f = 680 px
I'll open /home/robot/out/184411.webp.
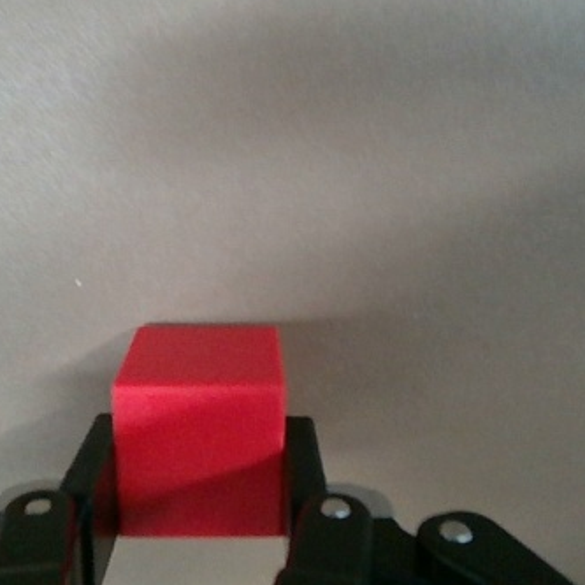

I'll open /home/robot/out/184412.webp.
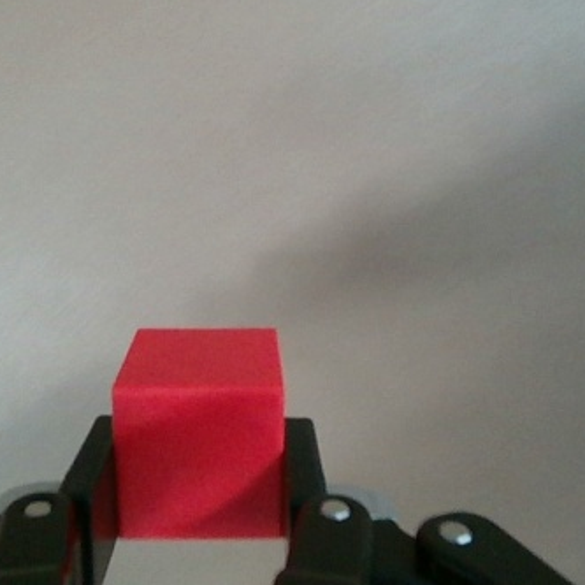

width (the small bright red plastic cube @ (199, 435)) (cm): 3.5
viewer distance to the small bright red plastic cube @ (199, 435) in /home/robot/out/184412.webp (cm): 13.5
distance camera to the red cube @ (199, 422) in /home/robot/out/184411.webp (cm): 14.0
